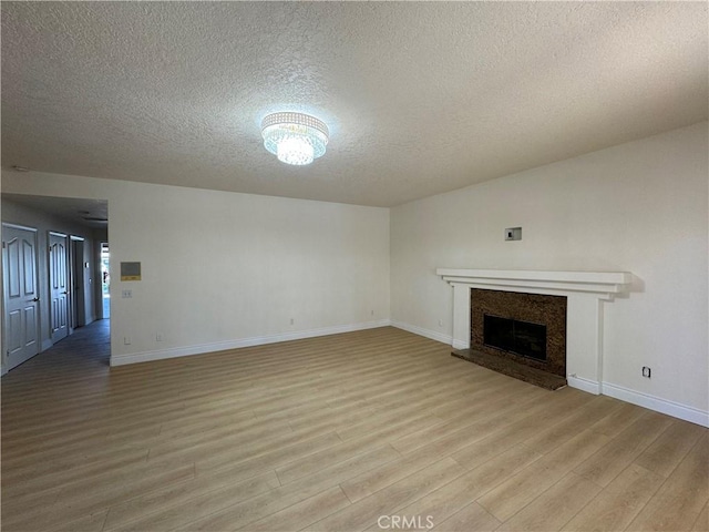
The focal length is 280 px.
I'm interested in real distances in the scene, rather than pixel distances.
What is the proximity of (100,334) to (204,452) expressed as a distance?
19.1 feet

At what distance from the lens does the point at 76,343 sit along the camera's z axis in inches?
213

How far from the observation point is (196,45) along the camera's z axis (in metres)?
1.56

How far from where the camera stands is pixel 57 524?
160cm

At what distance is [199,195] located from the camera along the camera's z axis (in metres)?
4.65

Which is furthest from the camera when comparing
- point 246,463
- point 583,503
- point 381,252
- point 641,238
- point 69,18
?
point 381,252

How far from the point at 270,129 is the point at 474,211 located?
3547mm

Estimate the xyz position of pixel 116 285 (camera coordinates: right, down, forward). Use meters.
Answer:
(-3.52, 0.29, 4.16)

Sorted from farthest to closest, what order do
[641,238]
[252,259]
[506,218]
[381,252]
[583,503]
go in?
[381,252], [252,259], [506,218], [641,238], [583,503]

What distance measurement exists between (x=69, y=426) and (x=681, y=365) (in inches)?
226

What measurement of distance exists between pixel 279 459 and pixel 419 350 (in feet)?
10.0

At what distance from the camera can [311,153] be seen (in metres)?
2.42

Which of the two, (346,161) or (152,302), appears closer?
(346,161)

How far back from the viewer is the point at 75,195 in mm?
3861

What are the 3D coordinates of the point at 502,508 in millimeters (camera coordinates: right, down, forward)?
(901, 1475, 1712)

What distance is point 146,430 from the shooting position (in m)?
2.51

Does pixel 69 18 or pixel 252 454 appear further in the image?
pixel 252 454

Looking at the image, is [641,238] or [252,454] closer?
[252,454]

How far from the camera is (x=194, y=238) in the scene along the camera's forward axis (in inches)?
183

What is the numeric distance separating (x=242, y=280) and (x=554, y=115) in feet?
15.7

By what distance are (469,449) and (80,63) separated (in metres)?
3.74

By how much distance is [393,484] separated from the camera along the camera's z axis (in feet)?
6.20

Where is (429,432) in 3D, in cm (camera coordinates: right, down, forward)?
(66, 146, 247)
